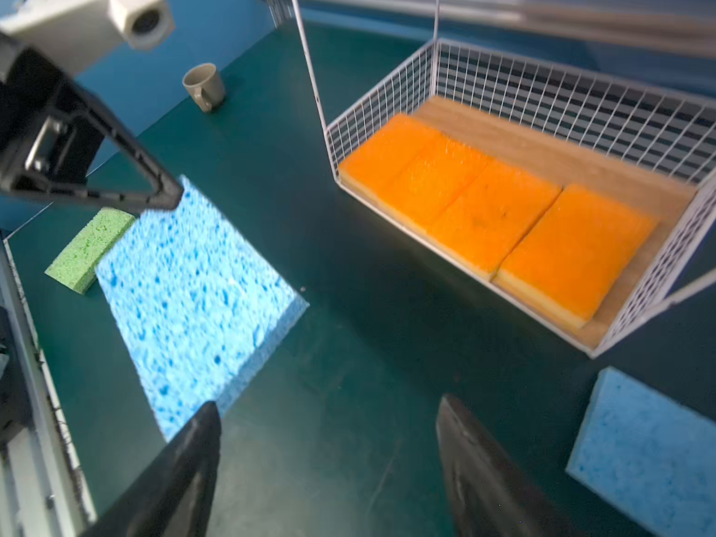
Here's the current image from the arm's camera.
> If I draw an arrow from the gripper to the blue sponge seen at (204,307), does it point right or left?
left
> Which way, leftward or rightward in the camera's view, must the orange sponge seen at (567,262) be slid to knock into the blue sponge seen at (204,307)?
leftward
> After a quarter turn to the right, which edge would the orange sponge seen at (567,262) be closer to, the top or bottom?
bottom
